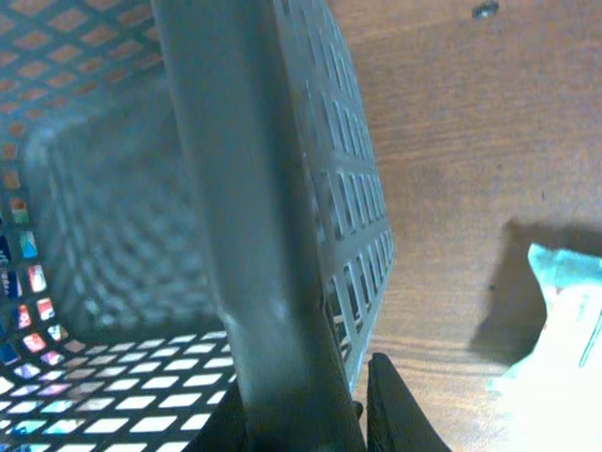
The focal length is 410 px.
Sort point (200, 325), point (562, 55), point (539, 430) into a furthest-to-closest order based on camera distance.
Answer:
point (200, 325)
point (539, 430)
point (562, 55)

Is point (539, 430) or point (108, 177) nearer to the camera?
point (539, 430)

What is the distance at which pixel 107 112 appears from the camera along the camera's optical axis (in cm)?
37.1

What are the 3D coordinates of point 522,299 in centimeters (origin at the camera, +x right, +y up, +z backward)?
(16.5, -5.5, -29.3)

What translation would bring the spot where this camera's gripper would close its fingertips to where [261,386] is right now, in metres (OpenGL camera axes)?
(-0.012, 0.008, 0.026)

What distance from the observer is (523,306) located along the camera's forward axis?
0.293 meters

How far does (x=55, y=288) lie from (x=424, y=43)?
397mm

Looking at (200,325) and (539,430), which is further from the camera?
(200,325)

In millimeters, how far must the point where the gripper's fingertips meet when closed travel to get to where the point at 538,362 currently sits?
225

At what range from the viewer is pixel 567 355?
0.809ft

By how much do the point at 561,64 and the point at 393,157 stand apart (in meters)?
0.130

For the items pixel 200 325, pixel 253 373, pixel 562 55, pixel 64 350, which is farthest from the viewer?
pixel 64 350

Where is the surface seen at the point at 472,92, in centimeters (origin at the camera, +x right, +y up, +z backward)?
(12.6, 9.8, -29.0)

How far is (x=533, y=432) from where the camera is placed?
301mm

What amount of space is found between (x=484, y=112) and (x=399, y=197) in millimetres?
88

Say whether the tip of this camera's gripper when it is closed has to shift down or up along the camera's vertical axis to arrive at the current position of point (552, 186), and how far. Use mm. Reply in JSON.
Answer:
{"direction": "up", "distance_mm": 62}

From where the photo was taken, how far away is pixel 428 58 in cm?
29.9

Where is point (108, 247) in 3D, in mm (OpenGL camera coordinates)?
(-182, -21, -397)

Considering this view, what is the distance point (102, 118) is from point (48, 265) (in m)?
0.152

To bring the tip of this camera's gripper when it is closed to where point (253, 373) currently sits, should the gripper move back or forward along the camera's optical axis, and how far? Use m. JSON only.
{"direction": "back", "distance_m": 0.026}

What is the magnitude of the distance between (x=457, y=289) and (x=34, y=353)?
1.219ft

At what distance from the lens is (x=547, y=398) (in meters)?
0.260

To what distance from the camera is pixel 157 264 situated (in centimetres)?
38.2

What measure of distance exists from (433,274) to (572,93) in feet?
0.527

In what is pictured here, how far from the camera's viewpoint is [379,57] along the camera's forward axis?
313 millimetres

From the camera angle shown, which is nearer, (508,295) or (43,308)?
(508,295)

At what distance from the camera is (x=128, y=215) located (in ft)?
1.269
